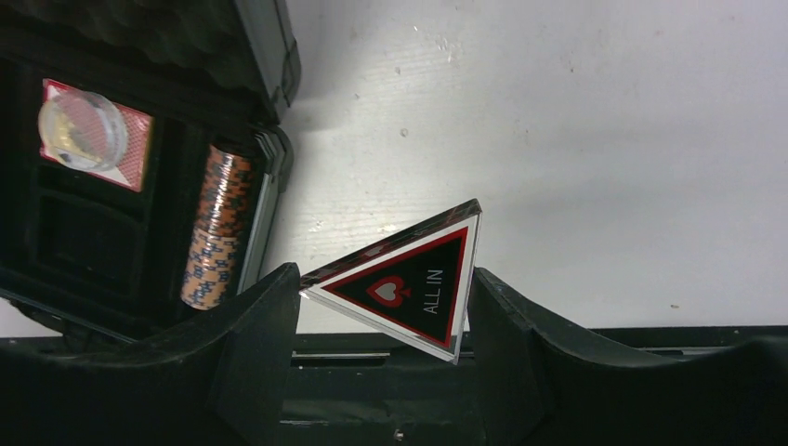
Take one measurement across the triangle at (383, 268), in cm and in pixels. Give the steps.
Physical size: about 4.6 cm
Edge pixels: (334, 261), (470, 281)
Size in pixels = sqrt((470 - 334)^2 + (281 - 261)^2) = 137 px
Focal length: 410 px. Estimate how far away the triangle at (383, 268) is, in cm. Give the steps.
Distance = focal length * physical size / size in pixels = 410 * 4.6 / 137 = 13.8 cm
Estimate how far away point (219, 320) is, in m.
0.09
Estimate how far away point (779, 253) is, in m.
0.30
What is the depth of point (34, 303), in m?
0.35
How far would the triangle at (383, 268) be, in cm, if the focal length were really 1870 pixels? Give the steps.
Distance = focal length * physical size / size in pixels = 1870 * 4.6 / 137 = 62.8 cm
